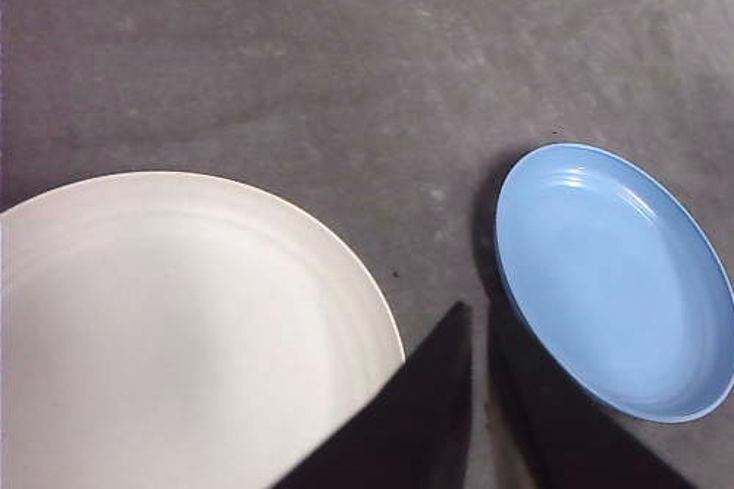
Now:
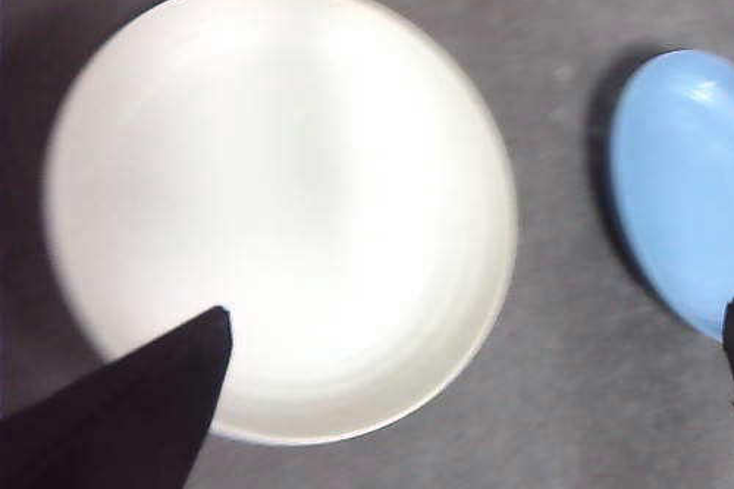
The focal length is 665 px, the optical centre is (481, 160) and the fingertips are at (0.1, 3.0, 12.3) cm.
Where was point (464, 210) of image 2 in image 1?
[353, 357]
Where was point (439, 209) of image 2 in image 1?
[326, 363]
